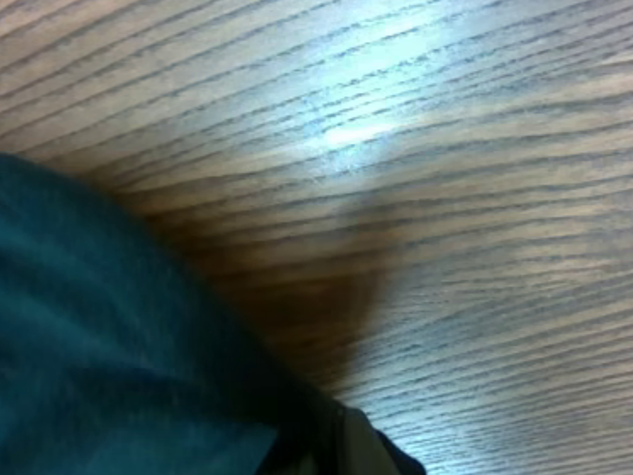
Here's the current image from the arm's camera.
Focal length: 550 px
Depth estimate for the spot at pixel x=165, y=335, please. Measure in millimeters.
Approximately 201 mm.

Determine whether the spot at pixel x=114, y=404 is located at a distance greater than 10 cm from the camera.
yep

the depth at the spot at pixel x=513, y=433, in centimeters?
That's 20.5 cm.

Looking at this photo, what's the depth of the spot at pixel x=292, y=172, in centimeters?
Approximately 20.1 cm.

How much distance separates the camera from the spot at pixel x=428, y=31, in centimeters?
Roughly 18.6 cm.

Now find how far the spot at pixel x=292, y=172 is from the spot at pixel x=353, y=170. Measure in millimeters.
My estimate is 22 mm.

